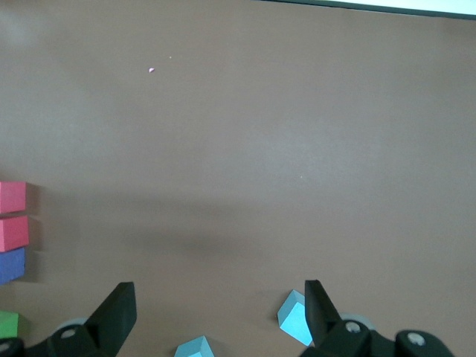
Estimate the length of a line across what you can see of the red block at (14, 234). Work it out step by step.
Actual size ≈ 6.1 cm
Edges: (14, 217), (14, 248)
Size in the image = 248 - 217 = 31 px
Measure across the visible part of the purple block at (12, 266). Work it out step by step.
Actual size ≈ 5.9 cm
Edges: (12, 251), (12, 280)
Size in the image = 280 - 251 = 29 px
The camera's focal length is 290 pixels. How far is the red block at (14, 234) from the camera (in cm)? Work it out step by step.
Distance from the camera = focal length * actual size / size in the image = 290 * 6.1 / 31 = 57.1 cm
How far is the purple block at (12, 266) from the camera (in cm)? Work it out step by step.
Distance from the camera = focal length * actual size / size in the image = 290 * 5.9 / 29 = 59.0 cm
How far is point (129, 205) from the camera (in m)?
0.584
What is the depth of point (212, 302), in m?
0.578
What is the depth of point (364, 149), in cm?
55.9
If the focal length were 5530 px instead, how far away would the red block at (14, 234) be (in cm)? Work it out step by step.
Distance from the camera = focal length * actual size / size in the image = 5530 * 6.1 / 31 = 1088.2 cm
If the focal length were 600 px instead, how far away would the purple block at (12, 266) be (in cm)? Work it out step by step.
Distance from the camera = focal length * actual size / size in the image = 600 * 5.9 / 29 = 122.1 cm
